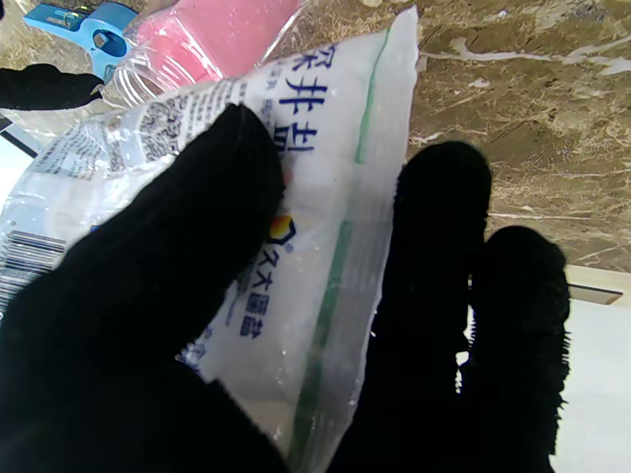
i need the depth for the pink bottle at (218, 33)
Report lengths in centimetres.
Around 19.4 cm.
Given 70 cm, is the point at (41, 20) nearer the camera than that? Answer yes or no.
Yes
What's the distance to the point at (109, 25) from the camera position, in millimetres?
That's 320 mm.
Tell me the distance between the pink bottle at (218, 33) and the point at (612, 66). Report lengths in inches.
Best guess: 8.9 in.
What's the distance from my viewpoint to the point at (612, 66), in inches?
Maybe 8.5 in.
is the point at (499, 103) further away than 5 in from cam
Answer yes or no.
Yes
